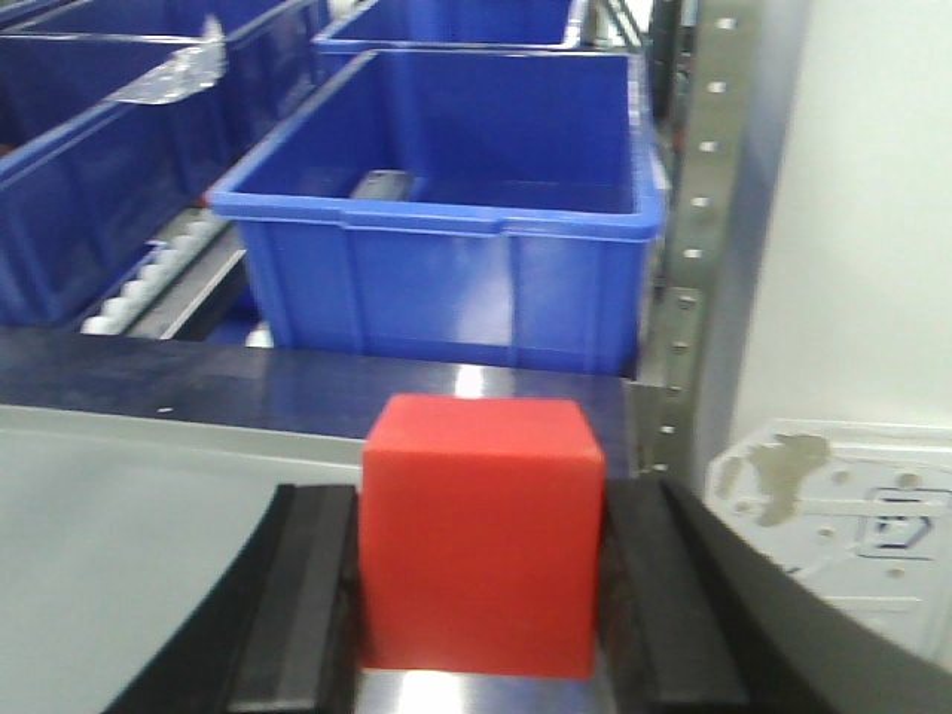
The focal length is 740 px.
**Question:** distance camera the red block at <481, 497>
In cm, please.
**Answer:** 10 cm

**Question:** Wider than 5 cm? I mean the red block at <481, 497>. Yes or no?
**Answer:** no

